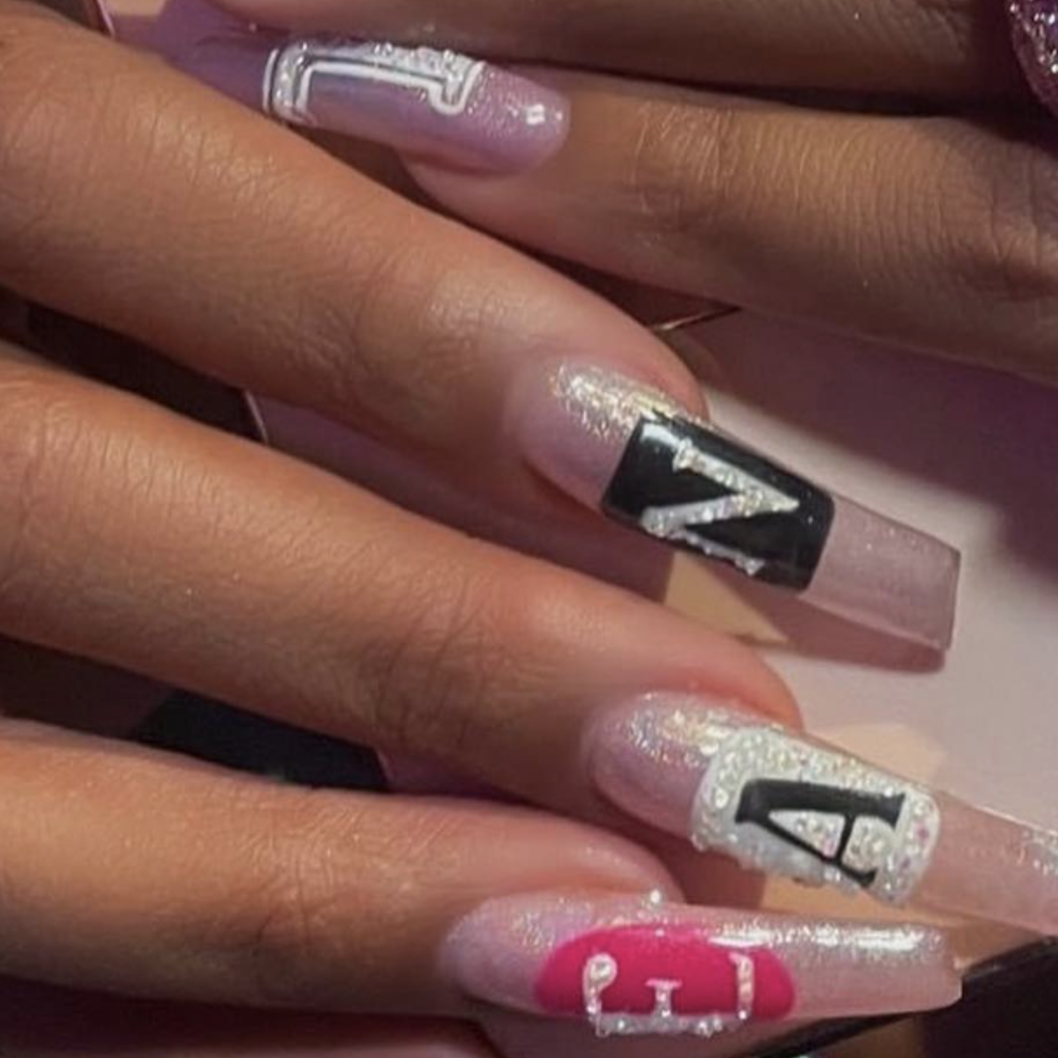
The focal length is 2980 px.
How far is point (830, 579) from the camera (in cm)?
18.8
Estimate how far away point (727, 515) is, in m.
0.184
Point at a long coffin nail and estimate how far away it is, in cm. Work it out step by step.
Location: (691, 968)
Opposite edges: (443, 954), (956, 975)
Apparent size = √((956 − 443)² + (975 − 954)²) = 513 px
True size ≈ 3.1 cm
Depth = focal length × true size / apparent size = 2980 × 3.1 / 513 = 18.0 cm
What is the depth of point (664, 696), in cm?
18.3
